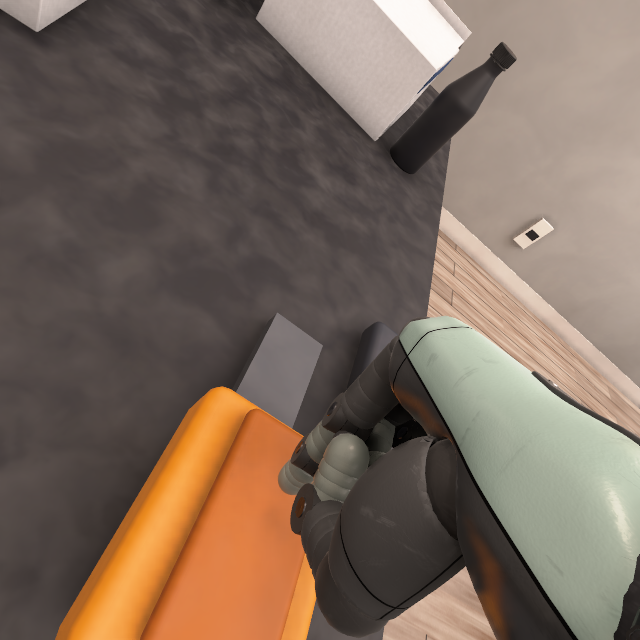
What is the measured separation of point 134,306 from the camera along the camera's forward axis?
0.300 meters

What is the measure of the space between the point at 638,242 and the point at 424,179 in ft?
7.936

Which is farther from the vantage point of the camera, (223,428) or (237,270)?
(237,270)

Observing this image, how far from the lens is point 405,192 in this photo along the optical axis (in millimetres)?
662

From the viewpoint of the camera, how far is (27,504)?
0.213 meters

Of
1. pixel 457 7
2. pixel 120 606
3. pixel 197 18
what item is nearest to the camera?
pixel 120 606

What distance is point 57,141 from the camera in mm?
329

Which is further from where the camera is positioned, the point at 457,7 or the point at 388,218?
the point at 457,7

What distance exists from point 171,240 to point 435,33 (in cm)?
54.3

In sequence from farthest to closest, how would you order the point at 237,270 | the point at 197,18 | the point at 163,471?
1. the point at 197,18
2. the point at 237,270
3. the point at 163,471

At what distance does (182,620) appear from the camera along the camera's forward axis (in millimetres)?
159

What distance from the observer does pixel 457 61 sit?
82.74 inches

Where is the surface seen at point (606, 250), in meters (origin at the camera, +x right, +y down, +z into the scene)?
(1.738, -0.422, 2.539)

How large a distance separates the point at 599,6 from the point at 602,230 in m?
1.145

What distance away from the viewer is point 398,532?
0.301ft

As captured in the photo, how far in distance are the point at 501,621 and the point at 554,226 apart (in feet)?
9.464

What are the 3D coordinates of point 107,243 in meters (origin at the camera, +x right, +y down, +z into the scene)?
(-0.158, -0.057, 0.311)

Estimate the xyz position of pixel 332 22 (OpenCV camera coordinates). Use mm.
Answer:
(18, -433, 609)

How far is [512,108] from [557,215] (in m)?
0.698

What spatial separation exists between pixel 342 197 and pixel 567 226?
8.120 ft

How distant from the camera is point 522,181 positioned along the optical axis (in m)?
2.402

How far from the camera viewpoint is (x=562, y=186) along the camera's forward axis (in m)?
2.362

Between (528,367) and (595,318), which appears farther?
(595,318)
